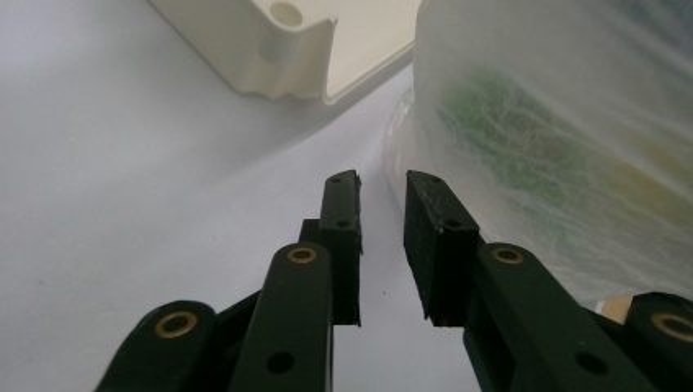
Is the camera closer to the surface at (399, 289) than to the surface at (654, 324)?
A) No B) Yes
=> A
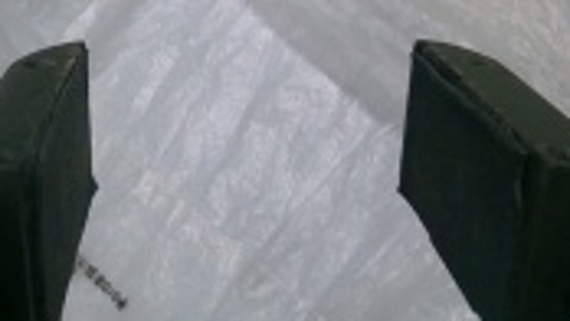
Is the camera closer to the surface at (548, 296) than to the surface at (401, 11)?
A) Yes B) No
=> A
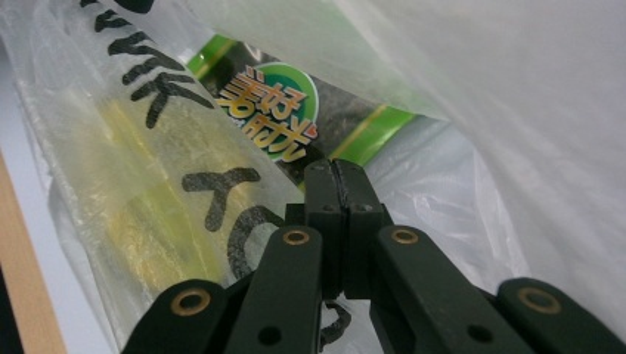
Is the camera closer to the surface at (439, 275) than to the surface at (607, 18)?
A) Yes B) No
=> A
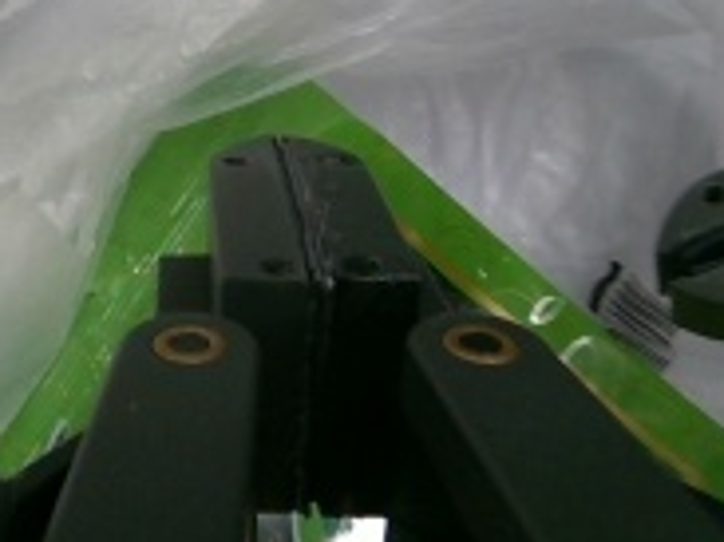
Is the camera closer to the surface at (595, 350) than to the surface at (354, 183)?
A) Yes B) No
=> B
